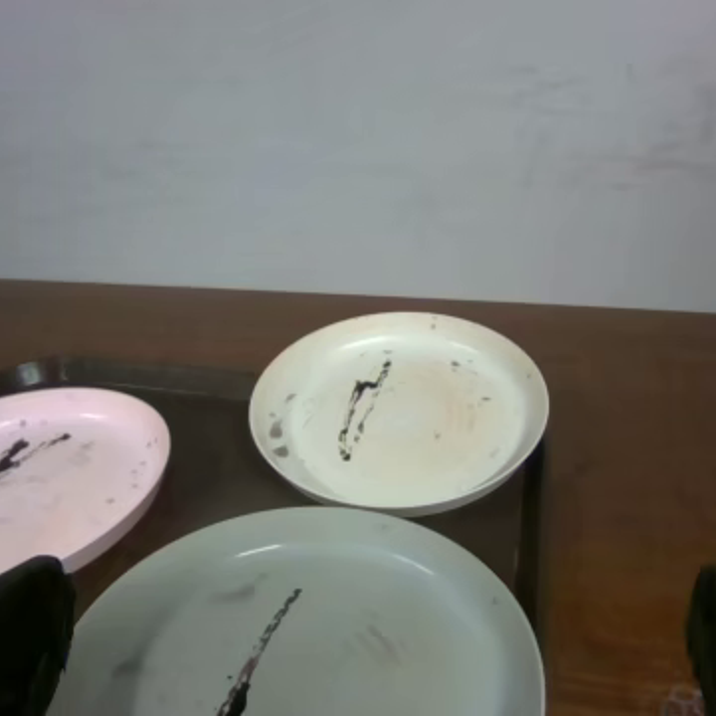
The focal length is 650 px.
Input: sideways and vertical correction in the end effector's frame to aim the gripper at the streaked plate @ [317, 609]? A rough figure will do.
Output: 0.03 metres to the left; 0.16 metres down
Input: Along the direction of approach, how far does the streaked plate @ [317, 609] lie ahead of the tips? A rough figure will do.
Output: ~0.15 metres
